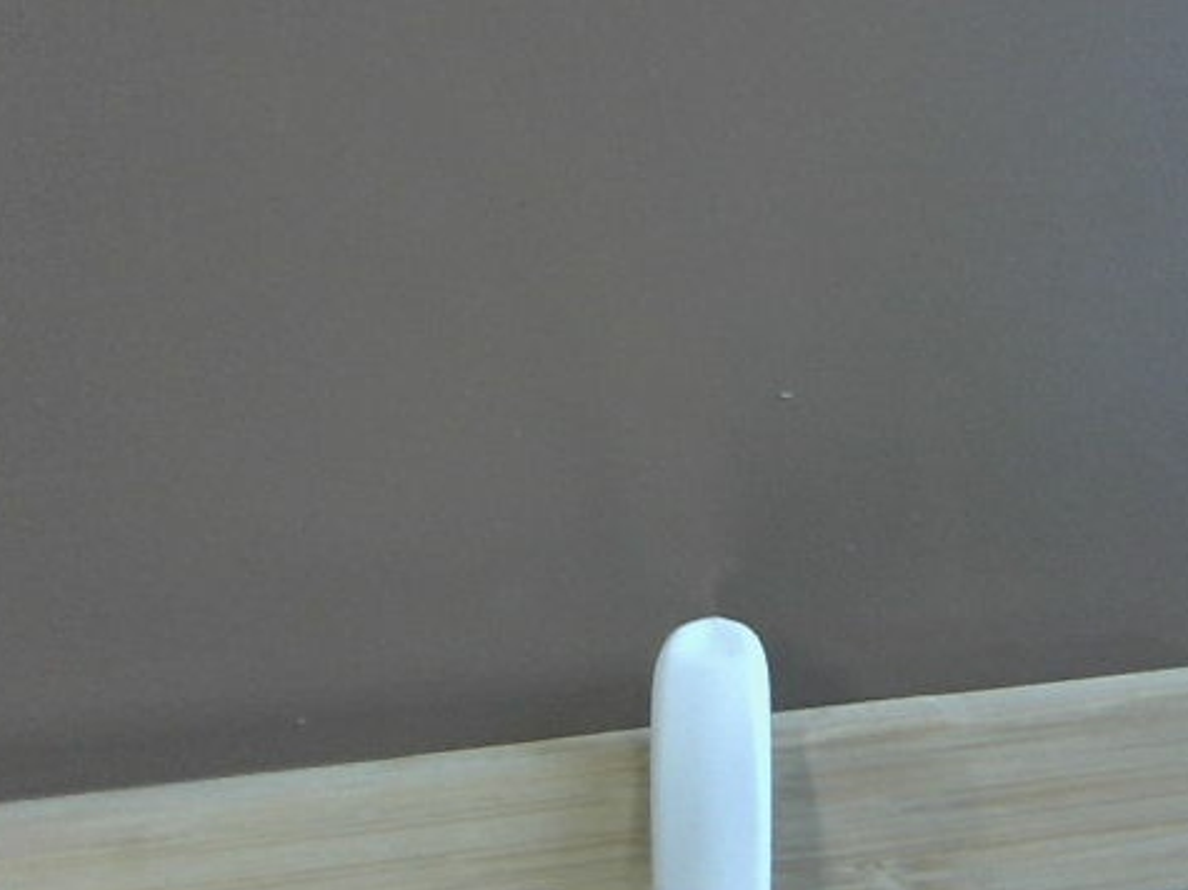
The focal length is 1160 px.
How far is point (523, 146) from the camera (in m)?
0.202
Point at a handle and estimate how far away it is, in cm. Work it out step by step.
Position in the image: (711, 683)
Endpoints: (651, 757), (769, 757)
Span in pixels = 769 - 651 = 118 px
Physical span ~ 1.7 cm
Distance = focal length * physical span / span in pixels = 1160 * 1.7 / 118 = 16.7 cm
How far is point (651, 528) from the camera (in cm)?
19.2
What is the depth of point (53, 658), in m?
0.184
